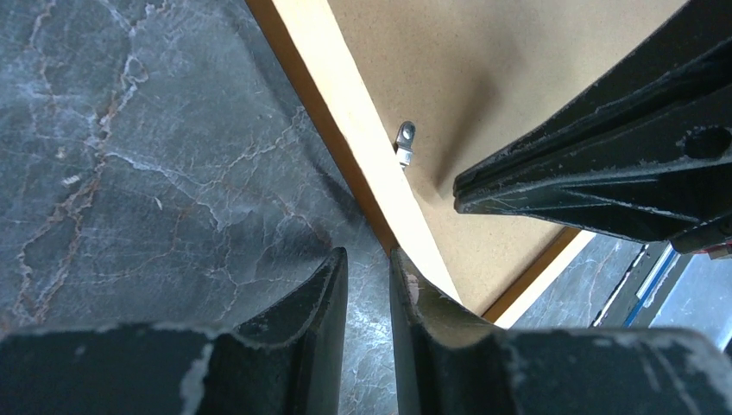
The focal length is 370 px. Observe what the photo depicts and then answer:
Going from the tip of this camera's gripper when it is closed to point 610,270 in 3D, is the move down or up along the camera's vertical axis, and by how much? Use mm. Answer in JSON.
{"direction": "down", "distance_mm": 33}

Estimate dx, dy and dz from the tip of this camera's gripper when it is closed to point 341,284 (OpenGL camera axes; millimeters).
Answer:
(-8, -6, 28)

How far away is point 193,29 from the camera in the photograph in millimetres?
105

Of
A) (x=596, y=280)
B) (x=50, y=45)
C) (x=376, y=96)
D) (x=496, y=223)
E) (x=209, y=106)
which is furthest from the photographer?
(x=596, y=280)

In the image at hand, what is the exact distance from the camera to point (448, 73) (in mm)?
148

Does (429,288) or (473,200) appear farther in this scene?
(473,200)

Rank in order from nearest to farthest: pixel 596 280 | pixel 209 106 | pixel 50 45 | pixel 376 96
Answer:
pixel 50 45, pixel 209 106, pixel 376 96, pixel 596 280

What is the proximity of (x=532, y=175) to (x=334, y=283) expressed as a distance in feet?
0.247

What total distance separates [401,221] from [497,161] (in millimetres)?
42

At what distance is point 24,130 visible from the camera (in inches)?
3.63

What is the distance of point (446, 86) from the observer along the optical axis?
0.491 ft

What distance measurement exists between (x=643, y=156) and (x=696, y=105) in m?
0.016

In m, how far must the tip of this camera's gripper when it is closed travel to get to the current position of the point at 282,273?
0.034

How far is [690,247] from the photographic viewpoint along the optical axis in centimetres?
13.5

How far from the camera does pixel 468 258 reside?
0.189m

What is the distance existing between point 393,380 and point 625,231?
0.437ft

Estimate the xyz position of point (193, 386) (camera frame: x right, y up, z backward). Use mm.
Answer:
(-15, -15, -31)

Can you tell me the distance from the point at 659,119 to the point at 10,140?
0.551ft

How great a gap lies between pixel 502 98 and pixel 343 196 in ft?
0.281

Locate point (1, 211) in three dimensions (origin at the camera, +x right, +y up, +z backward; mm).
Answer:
(-95, -1, -95)

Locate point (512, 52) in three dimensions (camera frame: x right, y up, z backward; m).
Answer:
(0.061, 0.068, -0.162)

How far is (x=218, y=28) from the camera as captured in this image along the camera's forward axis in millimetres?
108

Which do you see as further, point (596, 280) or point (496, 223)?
point (596, 280)

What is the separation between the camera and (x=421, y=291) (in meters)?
0.096

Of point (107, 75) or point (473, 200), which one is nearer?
point (107, 75)

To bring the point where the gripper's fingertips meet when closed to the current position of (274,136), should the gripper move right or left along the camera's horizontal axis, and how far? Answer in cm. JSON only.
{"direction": "left", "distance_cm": 3.1}

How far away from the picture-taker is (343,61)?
4.30 inches
